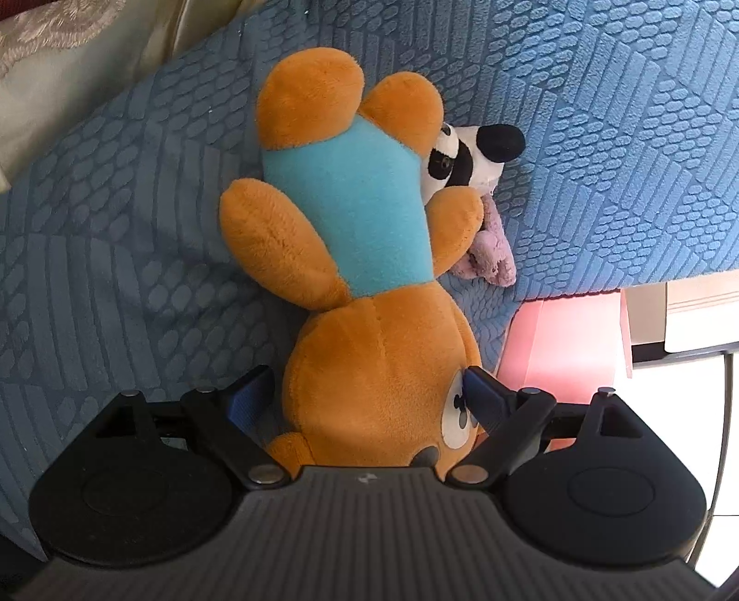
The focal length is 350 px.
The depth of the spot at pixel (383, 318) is 4.8in.
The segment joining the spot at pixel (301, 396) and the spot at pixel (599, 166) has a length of 10.2in.
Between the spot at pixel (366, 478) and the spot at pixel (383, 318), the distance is 2.7in.
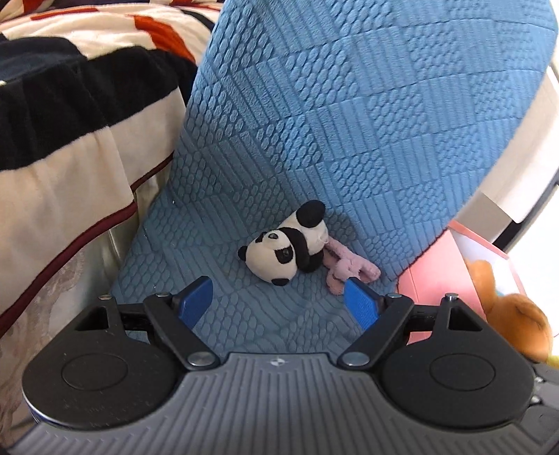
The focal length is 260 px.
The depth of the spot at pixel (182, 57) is 10.2in.
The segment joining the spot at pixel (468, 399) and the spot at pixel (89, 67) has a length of 11.5in.
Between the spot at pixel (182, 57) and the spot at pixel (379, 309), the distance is 12.9in.
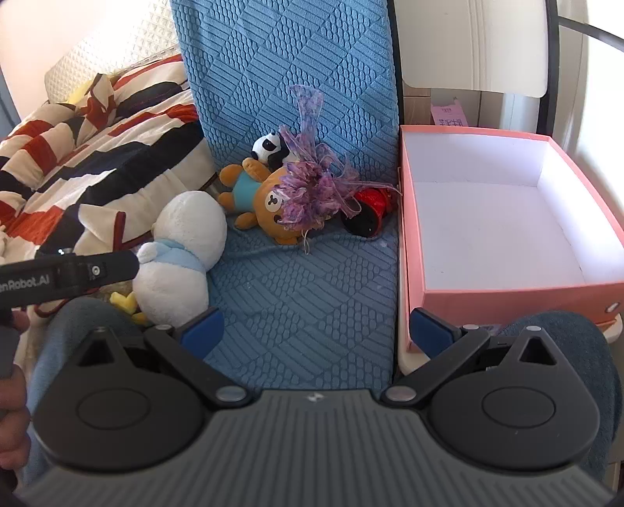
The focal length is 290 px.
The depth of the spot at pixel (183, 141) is 19.3in.
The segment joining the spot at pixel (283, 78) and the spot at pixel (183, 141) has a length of 9.5in.
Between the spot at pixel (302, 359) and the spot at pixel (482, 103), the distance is 50.1in.
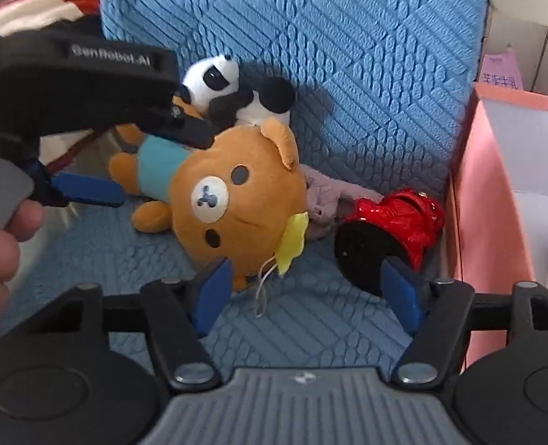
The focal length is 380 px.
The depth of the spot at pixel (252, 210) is 9.5in.
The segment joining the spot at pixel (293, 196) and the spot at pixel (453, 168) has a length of 5.5in.
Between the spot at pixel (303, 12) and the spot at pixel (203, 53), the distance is 3.9in.
